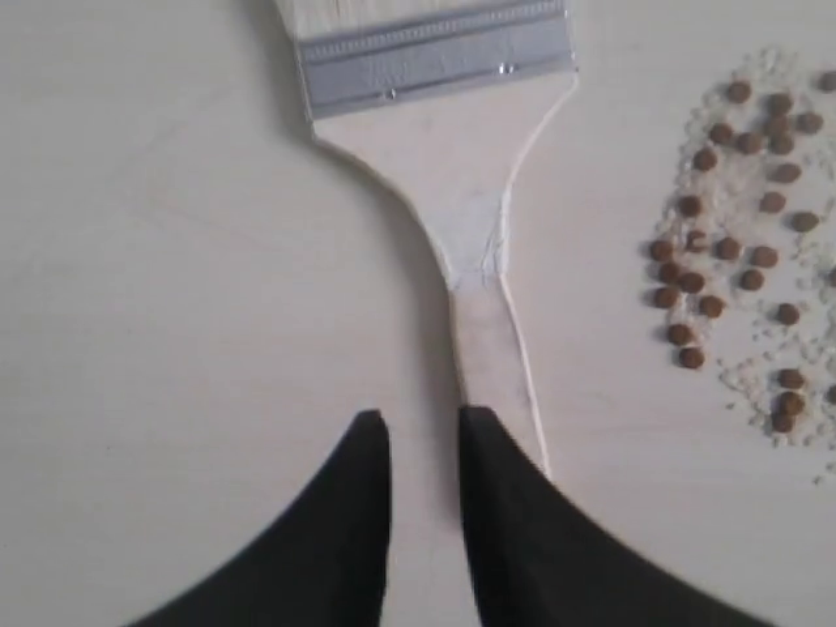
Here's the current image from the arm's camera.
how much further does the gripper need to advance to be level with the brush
14 centimetres from the fingertips.
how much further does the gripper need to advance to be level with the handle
10 centimetres from the fingertips.
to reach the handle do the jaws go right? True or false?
True
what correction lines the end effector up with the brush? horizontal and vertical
Slide 1 centimetre to the right and 6 centimetres up.
